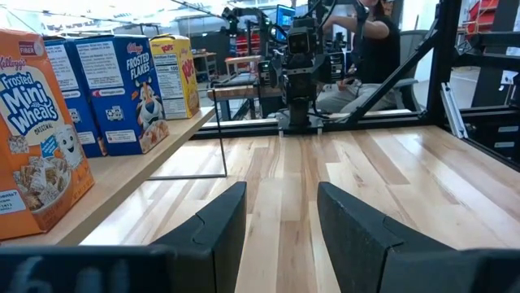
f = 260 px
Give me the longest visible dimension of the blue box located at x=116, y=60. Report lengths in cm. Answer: 11.8 cm
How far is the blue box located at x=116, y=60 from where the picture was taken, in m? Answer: 0.249 m
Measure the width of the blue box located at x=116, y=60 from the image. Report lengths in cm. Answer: 7.6 cm
